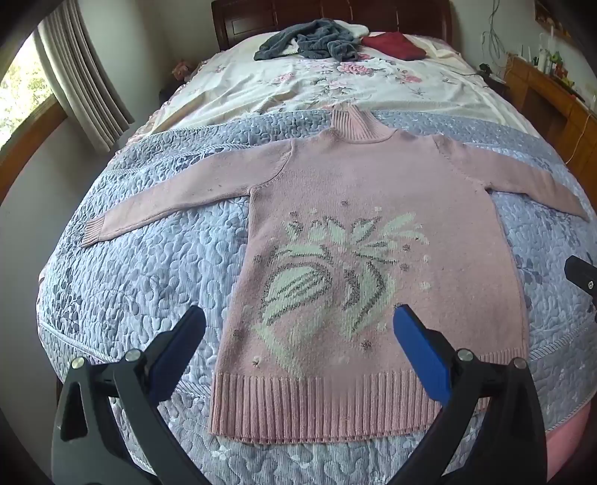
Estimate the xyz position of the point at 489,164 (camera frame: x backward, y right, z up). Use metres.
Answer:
(-0.364, 0.432, 0.184)

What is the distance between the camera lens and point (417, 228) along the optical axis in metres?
0.319

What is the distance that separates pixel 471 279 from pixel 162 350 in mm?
346

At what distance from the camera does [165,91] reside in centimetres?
129.7

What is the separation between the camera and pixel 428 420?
6.83 inches

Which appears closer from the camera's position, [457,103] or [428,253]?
[428,253]

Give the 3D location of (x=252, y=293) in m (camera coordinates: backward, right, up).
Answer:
(-0.279, -0.060, -0.061)

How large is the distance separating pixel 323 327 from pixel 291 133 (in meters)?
0.460

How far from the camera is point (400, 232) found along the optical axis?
320mm

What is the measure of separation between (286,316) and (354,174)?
0.292 m

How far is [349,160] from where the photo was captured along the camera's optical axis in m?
0.439

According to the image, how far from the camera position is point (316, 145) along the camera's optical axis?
0.475m

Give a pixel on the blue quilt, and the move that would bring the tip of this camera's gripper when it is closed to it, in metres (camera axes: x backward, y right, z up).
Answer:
(149,269), offset (-0.179, -0.243, -0.004)

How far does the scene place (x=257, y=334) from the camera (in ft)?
0.823

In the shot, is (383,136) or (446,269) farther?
(383,136)

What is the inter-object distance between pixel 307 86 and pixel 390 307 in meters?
0.774

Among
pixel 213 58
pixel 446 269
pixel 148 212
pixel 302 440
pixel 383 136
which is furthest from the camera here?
pixel 213 58

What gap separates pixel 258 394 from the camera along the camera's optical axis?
0.693 ft
